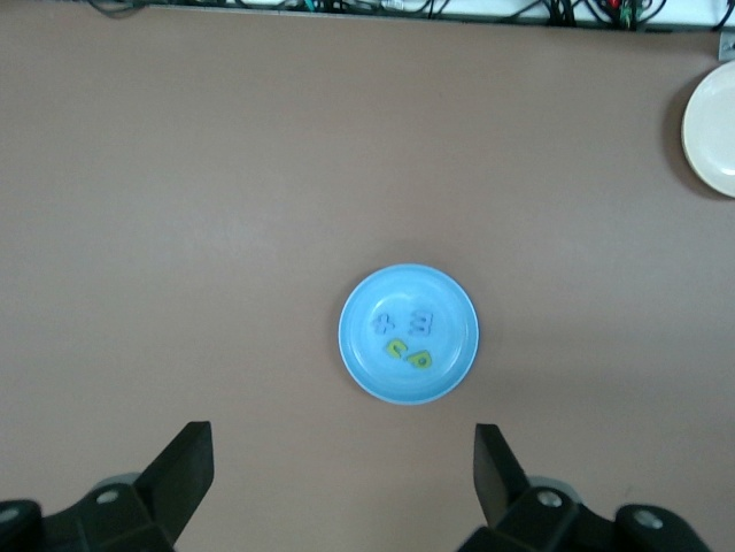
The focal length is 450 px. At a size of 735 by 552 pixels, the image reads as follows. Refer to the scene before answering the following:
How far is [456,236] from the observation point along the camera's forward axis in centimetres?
66.1

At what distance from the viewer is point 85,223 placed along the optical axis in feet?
2.149

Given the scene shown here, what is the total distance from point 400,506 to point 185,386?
367 mm

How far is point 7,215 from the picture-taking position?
0.654 meters

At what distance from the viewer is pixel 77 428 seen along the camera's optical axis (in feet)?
2.159

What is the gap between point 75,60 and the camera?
65.2cm

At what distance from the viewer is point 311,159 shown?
25.88 inches

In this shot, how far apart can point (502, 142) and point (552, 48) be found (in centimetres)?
16.0

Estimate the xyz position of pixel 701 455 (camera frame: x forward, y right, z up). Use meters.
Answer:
(0.668, 0.499, -0.265)

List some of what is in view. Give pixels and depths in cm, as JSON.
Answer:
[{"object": "blue plate", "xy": [450, 308], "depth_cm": 65.3}]

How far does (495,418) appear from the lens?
0.664 m

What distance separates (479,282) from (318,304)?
240mm

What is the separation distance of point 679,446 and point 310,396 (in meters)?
0.562

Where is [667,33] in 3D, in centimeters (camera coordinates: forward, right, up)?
(66.2, 44.5, 37.0)

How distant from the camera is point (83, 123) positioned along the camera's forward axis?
2.143 ft
